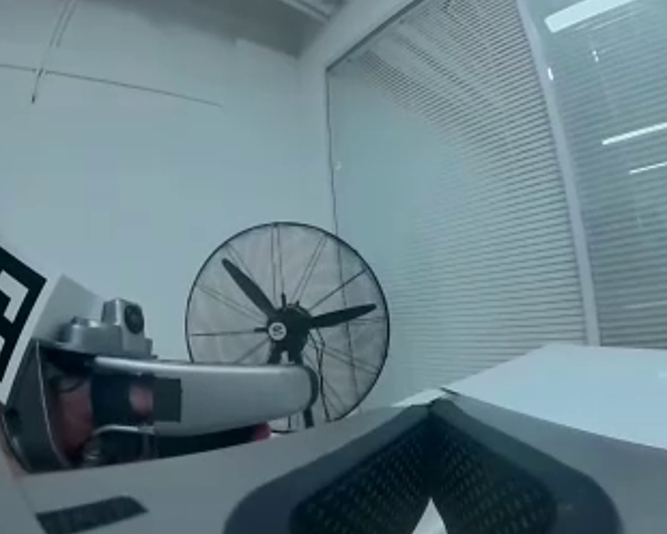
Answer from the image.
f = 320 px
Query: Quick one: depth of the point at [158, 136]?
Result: 5ft.
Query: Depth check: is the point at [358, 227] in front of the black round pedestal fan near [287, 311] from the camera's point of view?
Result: No.
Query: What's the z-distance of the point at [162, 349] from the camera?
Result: 4ft.
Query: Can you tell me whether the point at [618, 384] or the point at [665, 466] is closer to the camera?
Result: The point at [665, 466].
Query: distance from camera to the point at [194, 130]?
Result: 5ft.
